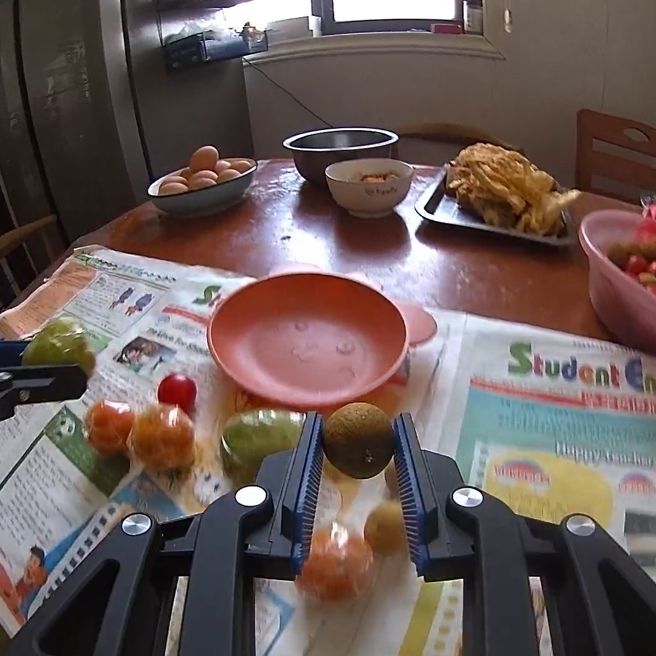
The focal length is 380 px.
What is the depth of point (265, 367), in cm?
27.2
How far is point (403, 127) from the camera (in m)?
1.149
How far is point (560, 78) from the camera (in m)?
0.896
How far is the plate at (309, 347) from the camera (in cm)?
27.6
